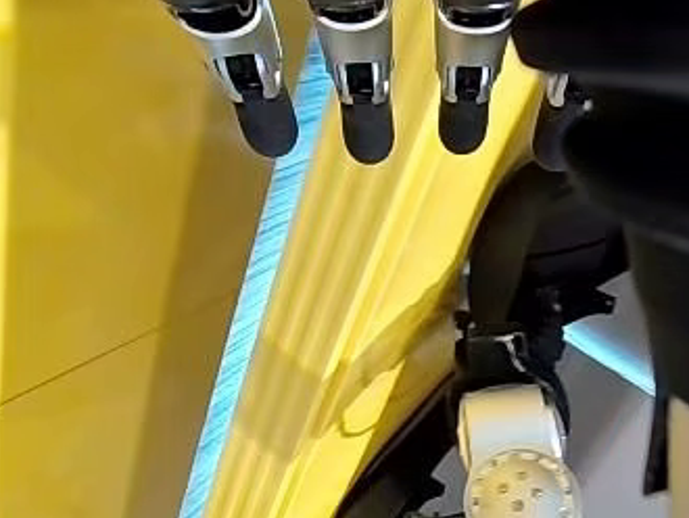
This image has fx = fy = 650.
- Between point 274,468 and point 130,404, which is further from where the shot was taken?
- Point 130,404.
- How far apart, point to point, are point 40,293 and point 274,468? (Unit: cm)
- 33.1 centimetres.
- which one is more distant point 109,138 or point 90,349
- Point 90,349.
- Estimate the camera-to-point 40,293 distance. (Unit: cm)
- 60.8 centimetres.
